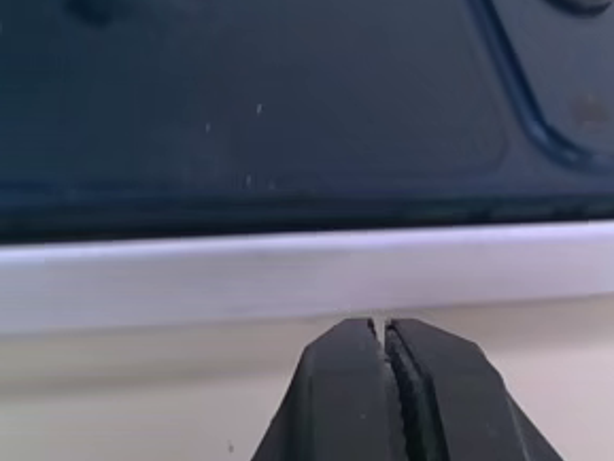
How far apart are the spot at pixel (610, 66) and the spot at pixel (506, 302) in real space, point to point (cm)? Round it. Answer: 5 cm
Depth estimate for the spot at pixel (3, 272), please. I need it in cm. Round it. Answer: 11 cm
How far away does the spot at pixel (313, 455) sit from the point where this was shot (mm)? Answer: 66 mm
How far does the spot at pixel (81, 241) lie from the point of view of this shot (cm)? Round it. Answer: 12 cm
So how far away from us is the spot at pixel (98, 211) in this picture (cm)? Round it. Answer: 11 cm
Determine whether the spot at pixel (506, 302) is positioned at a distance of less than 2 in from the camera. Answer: no
